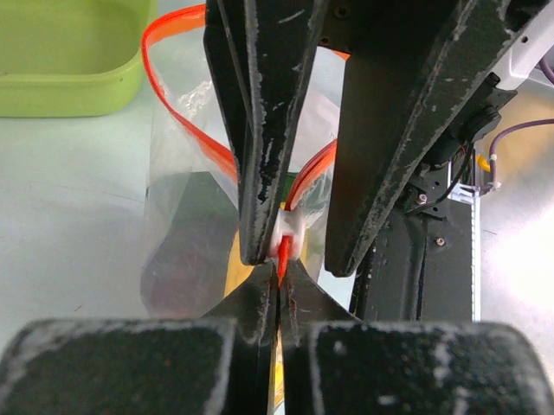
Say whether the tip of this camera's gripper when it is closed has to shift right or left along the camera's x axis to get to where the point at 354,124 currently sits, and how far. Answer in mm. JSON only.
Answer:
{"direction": "right", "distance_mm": 21}

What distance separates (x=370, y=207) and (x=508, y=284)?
1.371 feet

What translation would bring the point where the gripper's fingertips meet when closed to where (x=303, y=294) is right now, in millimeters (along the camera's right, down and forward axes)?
(5, 3, -54)

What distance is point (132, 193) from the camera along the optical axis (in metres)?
0.402

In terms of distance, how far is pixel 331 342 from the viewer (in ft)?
0.109

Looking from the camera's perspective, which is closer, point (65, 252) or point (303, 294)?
point (303, 294)

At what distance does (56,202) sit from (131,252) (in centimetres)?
9.5

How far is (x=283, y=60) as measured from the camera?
0.077 meters

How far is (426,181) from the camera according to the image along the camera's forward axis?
18.18 inches

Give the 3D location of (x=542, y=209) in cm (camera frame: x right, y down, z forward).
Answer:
(35.7, 0.3, 49.0)

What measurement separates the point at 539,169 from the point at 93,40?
65.1 cm

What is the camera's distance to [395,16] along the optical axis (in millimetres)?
95

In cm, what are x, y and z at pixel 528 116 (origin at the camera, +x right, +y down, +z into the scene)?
(40.1, -14.6, 58.0)

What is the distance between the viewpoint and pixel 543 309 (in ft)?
1.366

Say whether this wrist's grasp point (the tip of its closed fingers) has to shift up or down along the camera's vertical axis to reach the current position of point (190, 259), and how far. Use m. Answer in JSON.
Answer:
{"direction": "down", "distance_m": 0.031}

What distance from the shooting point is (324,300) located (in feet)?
0.303

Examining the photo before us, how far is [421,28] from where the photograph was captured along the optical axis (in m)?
0.082

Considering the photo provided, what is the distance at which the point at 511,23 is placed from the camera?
0.250ft

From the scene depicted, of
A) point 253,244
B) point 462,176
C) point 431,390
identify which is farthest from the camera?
point 462,176

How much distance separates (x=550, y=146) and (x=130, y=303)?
62.0 centimetres

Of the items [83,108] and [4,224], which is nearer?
[4,224]

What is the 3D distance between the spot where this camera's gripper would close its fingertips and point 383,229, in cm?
30.6

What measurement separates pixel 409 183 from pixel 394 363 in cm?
44.5

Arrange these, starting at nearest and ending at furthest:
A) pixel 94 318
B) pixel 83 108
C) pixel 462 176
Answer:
1. pixel 94 318
2. pixel 83 108
3. pixel 462 176

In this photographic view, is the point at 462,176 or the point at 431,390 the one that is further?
the point at 462,176

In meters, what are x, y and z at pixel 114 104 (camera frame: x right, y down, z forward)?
(-0.185, -0.118, 0.427)

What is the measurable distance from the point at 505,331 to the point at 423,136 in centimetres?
6.4
